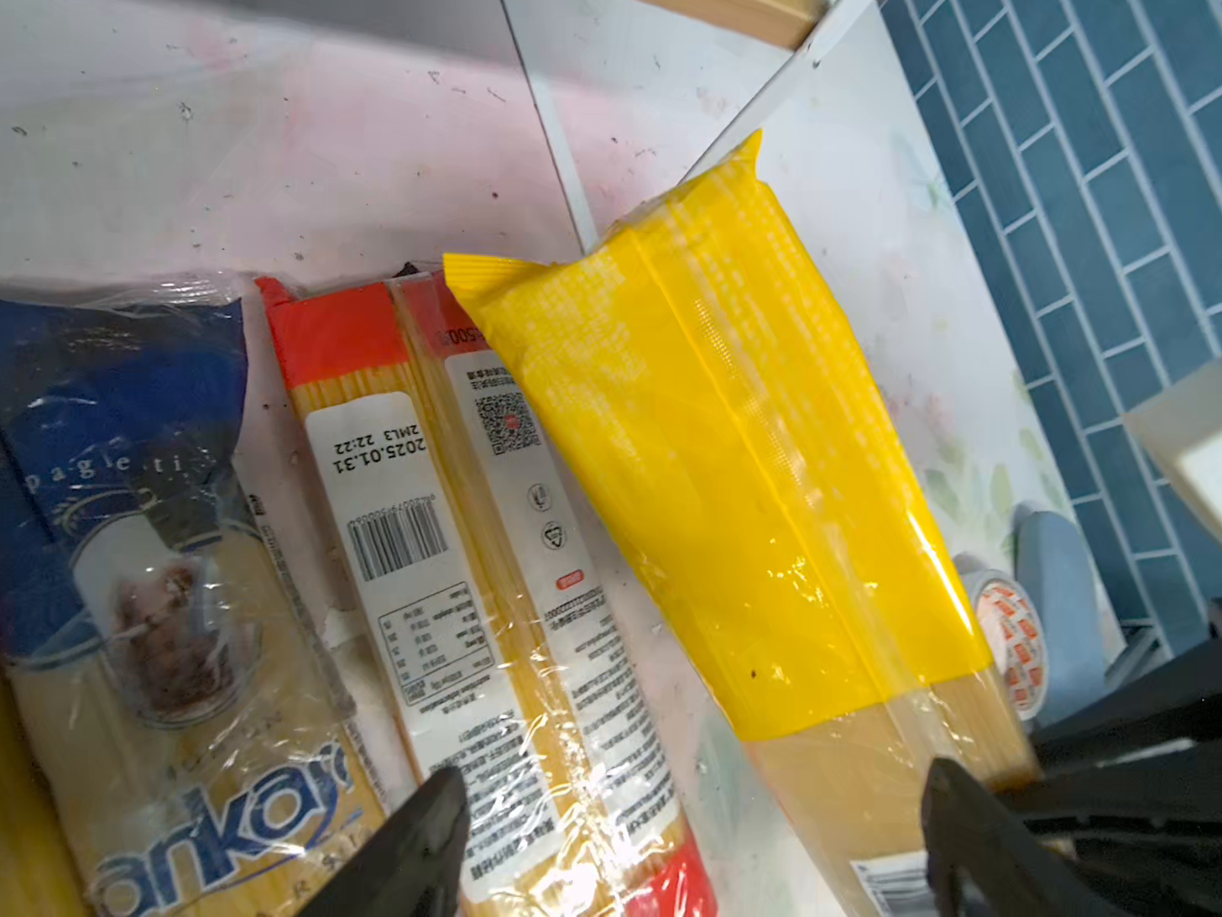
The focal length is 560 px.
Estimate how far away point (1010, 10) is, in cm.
56.3
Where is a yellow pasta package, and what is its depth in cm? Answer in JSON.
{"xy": [676, 348], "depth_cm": 13.1}
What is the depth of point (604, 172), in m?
0.324
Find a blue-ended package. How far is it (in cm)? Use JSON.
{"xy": [72, 407], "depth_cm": 15.2}
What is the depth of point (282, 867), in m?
0.155
